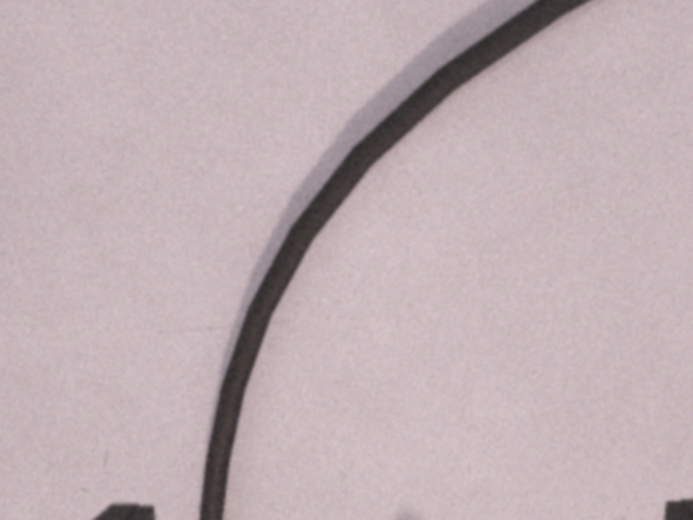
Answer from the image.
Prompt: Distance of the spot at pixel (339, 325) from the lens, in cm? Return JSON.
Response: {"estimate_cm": 17.1}

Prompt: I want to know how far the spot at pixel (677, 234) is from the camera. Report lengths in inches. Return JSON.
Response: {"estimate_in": 6.1}

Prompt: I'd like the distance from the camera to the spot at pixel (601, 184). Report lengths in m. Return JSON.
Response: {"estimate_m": 0.155}

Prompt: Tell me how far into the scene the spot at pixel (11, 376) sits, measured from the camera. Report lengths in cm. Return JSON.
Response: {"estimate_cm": 18.3}

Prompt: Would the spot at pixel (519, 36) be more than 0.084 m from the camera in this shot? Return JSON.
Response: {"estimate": true}

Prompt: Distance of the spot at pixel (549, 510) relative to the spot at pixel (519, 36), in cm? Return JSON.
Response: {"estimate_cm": 12.6}

